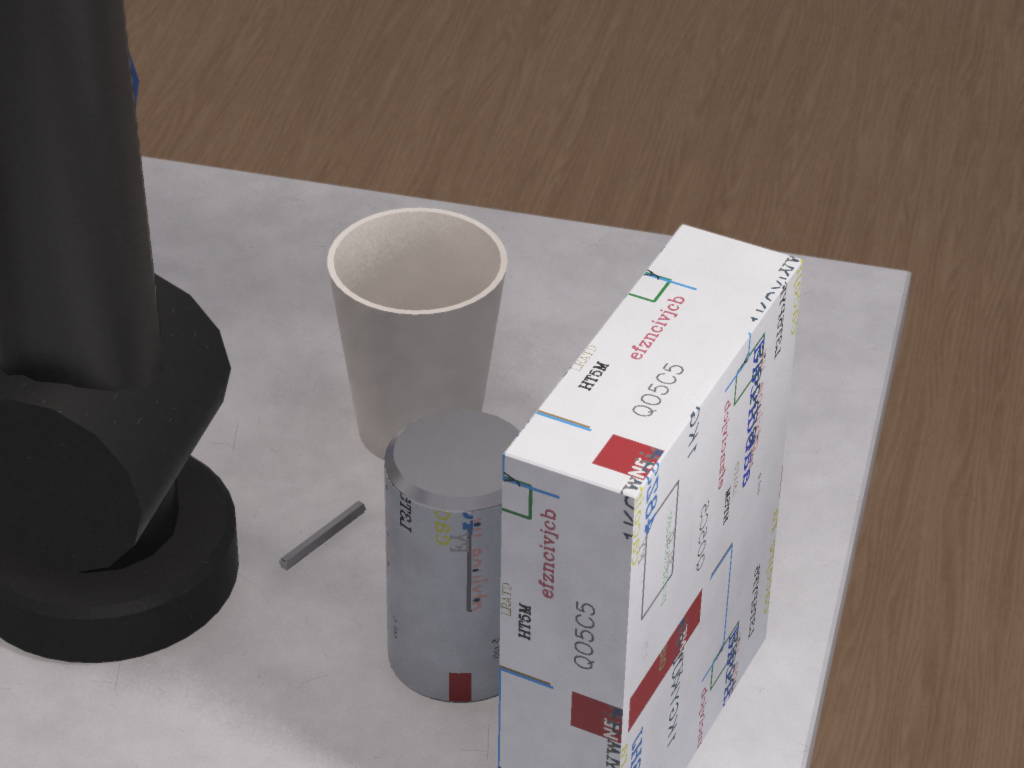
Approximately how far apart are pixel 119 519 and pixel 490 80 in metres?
1.831

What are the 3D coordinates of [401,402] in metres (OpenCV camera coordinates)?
(-0.053, 0.009, 1.338)

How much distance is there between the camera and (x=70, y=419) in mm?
1176

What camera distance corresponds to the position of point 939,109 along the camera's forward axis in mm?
2956

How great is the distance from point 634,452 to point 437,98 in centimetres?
194.6

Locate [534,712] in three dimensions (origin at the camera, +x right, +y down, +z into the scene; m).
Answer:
(0.009, 0.132, 1.120)

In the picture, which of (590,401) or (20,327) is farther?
(20,327)

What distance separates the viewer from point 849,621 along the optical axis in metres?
2.341

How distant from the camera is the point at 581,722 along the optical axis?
1111 millimetres

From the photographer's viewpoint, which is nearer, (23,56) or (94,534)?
(23,56)

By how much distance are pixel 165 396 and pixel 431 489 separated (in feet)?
0.436

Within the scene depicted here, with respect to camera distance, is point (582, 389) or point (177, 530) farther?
point (177, 530)

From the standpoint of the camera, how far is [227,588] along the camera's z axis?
1285 millimetres

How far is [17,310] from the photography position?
3.835 feet

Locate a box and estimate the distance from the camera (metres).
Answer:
(648, 515), 1.048 metres

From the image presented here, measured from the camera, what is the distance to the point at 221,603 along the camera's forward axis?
1.282 meters

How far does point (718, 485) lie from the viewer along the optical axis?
3.695 feet

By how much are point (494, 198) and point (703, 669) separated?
65.25 inches
